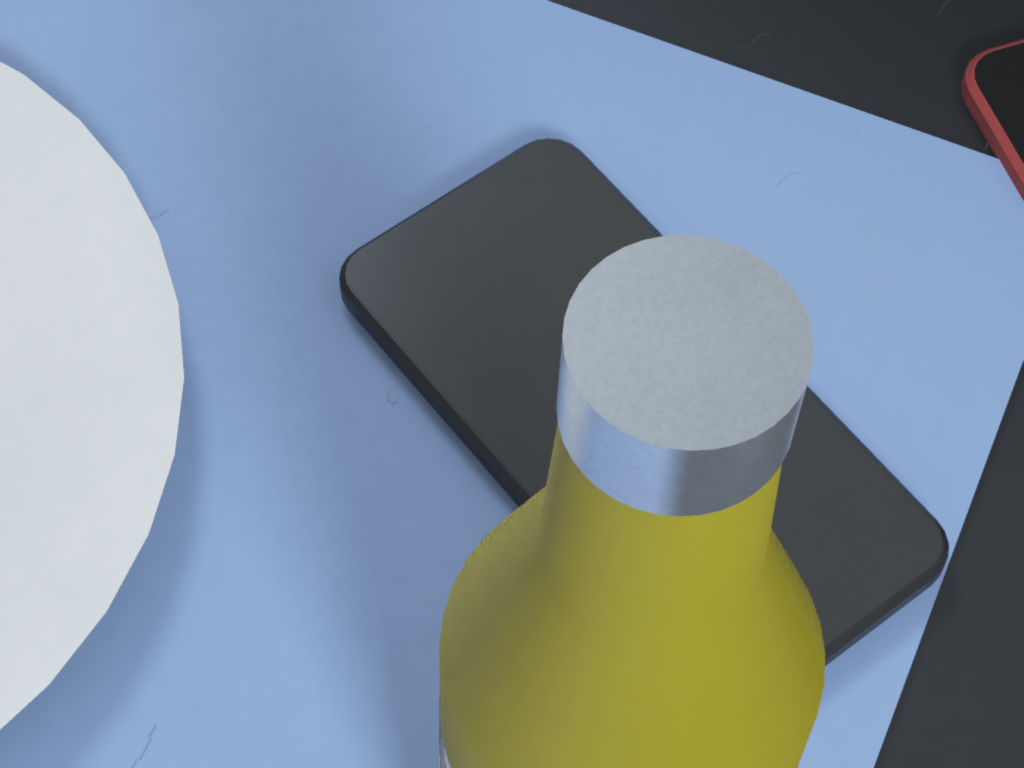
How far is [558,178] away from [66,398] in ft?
0.43

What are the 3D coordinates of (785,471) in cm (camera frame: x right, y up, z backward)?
(6.2, -2.0, -51.0)

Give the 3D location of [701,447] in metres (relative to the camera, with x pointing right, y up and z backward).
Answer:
(0.022, -0.007, -0.259)

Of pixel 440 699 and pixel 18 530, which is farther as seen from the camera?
pixel 18 530

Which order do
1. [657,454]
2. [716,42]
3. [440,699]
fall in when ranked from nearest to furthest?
[657,454] → [440,699] → [716,42]

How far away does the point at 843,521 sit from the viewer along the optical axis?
50.4 centimetres

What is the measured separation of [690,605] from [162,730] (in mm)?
217

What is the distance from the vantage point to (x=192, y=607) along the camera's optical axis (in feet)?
1.64

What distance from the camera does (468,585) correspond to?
34.0cm

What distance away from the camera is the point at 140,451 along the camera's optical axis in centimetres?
50.1

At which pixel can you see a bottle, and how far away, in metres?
(648, 538), 0.281 metres

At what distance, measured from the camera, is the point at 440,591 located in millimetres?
502

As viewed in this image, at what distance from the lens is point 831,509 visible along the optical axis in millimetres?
506

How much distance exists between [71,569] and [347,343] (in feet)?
0.29

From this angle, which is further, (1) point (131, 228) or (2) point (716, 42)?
(2) point (716, 42)

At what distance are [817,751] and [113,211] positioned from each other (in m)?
0.21

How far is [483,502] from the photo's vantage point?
0.51m

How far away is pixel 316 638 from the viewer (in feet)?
1.63
